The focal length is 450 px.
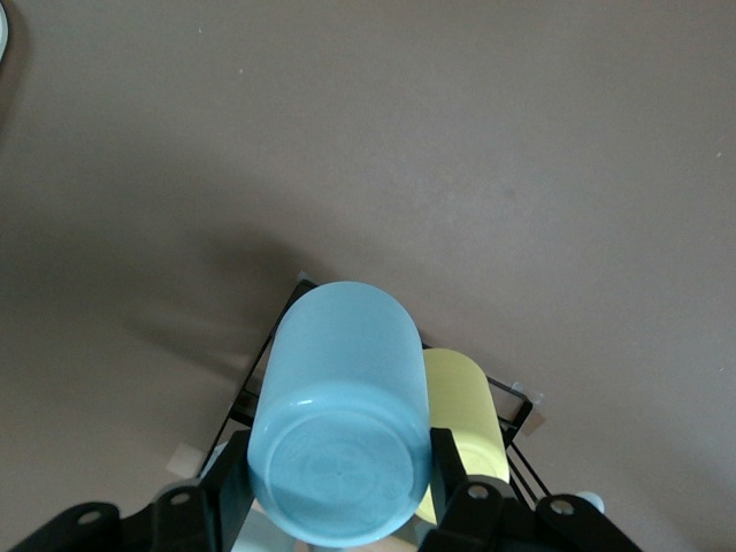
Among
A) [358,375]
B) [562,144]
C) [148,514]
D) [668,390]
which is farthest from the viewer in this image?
[668,390]

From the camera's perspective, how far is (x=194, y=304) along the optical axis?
0.361 metres

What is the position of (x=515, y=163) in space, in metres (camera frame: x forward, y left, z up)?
(0.356, -0.116, 0.094)

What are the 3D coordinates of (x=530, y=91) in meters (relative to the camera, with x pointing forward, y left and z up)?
(0.346, -0.124, 0.148)

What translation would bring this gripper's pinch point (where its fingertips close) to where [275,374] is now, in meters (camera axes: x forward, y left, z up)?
(-0.010, 0.023, 0.030)

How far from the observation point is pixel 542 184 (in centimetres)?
36.1

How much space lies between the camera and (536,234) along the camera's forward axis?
0.369m

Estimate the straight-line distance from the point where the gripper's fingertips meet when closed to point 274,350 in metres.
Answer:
0.048

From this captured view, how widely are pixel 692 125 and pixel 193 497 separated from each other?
0.434m

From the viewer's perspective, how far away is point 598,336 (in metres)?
0.392

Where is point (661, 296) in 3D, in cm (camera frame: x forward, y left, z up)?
(38.8, -25.5, -1.3)

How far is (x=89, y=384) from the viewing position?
1.207ft

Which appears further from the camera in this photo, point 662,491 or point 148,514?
point 662,491

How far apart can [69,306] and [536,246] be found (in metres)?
0.383

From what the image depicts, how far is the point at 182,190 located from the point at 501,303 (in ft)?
0.900

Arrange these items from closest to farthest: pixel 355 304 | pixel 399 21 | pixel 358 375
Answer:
pixel 358 375 → pixel 355 304 → pixel 399 21

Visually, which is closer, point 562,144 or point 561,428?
point 562,144

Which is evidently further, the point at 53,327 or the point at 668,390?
the point at 668,390

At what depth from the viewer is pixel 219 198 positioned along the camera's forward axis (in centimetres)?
34.5

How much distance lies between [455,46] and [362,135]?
9.6 cm

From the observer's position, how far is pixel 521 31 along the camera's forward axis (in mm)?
336

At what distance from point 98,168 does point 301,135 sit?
15.6 cm

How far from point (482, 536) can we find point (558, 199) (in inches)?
12.78

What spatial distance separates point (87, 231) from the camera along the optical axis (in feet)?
1.127

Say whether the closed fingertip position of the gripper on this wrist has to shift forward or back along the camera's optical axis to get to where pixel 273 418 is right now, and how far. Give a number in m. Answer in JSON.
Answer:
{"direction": "back", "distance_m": 0.031}

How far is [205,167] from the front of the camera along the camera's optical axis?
340mm

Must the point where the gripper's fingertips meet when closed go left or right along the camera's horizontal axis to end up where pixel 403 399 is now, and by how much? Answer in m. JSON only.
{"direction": "right", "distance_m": 0.020}
